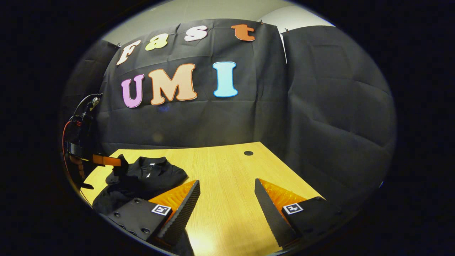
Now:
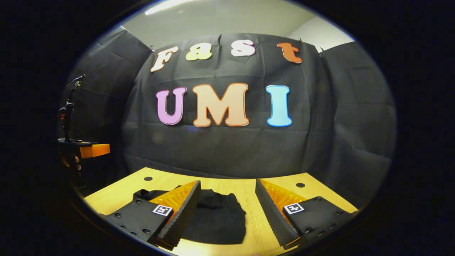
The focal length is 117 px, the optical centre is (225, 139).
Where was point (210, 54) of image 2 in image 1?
[166, 42]
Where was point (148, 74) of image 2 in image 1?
[114, 67]
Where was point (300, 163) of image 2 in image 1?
[250, 131]
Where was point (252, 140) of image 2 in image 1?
[200, 111]
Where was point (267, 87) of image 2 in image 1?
[214, 64]
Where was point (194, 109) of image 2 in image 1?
[150, 91]
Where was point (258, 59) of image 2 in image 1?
[208, 41]
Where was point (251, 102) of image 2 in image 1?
[199, 78]
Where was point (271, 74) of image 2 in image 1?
[218, 53]
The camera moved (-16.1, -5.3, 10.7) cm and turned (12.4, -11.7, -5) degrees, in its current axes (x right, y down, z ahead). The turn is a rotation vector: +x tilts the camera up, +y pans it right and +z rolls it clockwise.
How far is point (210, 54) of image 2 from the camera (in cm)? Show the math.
Same point in image 1: (166, 42)
Lens distortion: too large to triangulate
Depth by eye: about 68.7 cm
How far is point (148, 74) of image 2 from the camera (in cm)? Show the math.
Same point in image 1: (114, 67)
Lens distortion: too large to triangulate
Depth by eye: about 75.1 cm
